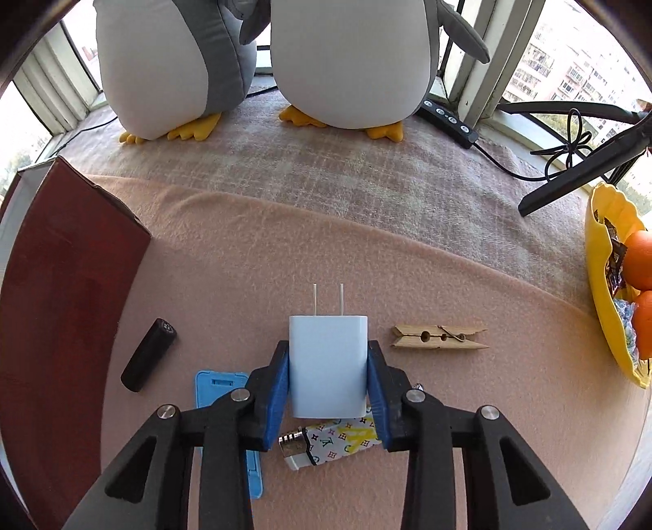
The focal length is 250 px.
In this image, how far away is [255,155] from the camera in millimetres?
175

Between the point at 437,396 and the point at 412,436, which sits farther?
the point at 437,396

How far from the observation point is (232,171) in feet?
0.560

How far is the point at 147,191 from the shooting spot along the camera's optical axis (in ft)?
0.550

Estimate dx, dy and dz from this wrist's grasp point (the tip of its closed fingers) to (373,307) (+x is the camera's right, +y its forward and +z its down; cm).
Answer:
(2.5, 1.1, -2.3)

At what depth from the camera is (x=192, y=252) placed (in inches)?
5.93

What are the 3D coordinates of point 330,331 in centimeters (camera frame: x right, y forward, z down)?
(0.1, 10.9, 2.1)

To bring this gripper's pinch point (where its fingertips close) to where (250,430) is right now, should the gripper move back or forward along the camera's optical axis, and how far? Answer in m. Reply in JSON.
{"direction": "back", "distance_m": 0.065}

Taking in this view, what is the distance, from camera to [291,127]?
184 mm

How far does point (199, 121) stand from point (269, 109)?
0.070m

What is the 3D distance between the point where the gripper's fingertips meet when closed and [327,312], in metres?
0.023

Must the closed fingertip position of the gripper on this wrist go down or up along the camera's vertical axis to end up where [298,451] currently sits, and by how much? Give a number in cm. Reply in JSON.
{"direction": "down", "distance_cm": 5.1}

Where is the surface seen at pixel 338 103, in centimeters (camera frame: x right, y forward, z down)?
(0.8, 14.7, -12.9)

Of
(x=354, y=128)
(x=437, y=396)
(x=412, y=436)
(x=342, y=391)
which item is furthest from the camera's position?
(x=354, y=128)

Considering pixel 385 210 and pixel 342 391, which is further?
pixel 385 210

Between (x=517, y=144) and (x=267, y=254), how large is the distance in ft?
0.904

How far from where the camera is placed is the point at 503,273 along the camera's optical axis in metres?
0.145

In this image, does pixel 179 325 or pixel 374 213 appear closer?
pixel 179 325

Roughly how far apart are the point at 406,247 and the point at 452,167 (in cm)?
9.1

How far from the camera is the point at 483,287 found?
0.143m

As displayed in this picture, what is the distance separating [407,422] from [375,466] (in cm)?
7.6

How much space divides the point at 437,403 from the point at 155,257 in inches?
7.39

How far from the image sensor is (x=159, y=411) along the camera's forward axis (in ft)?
0.203

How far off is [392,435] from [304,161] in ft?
0.583

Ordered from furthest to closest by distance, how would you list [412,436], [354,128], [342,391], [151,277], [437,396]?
[354,128] → [151,277] → [437,396] → [342,391] → [412,436]

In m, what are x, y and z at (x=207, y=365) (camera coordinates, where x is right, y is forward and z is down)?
(-0.071, 0.131, 0.049)

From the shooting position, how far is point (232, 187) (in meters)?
0.167
